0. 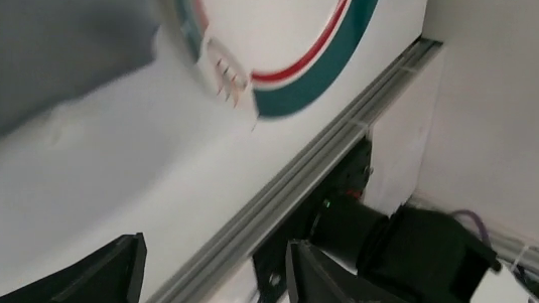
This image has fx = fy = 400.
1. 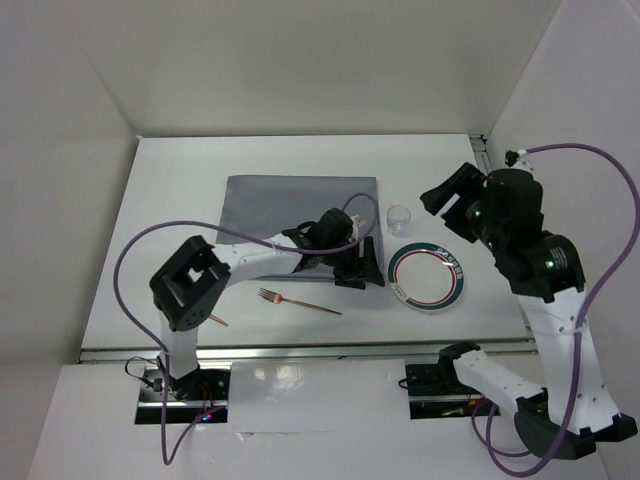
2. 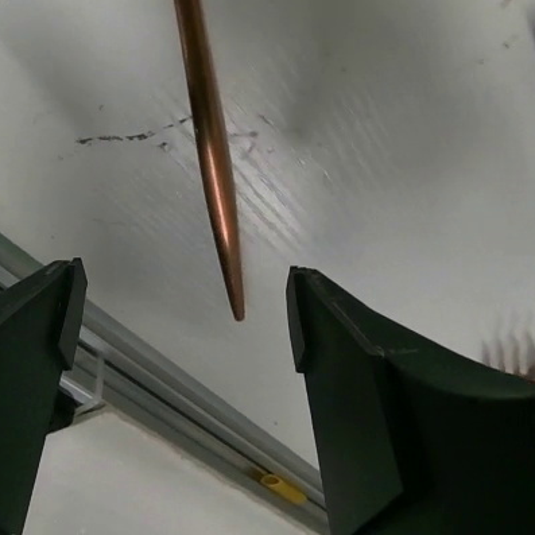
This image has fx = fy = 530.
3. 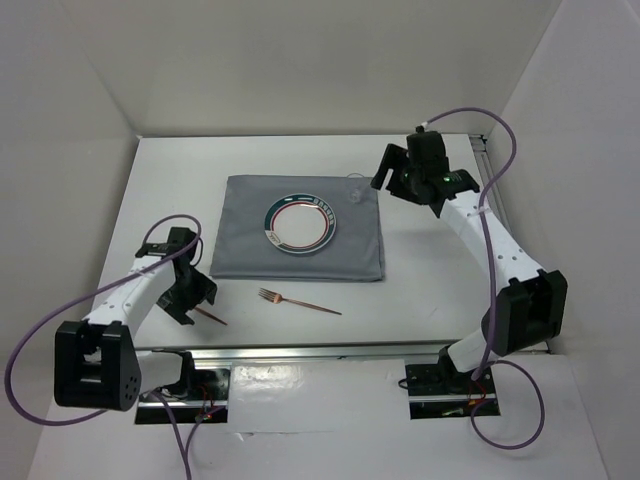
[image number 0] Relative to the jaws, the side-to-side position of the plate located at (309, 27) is 61 millimetres to the right.
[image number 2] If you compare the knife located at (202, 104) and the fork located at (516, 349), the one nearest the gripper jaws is the knife.
